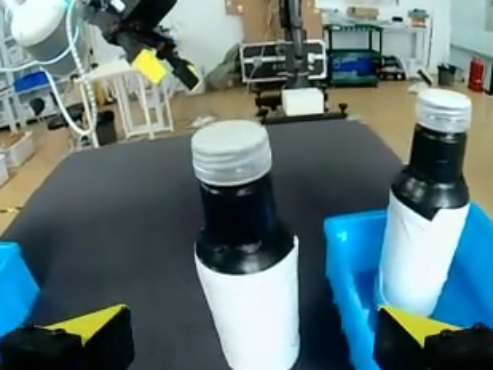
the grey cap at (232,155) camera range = 15.5 centimeters
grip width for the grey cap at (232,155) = 3.6 centimeters
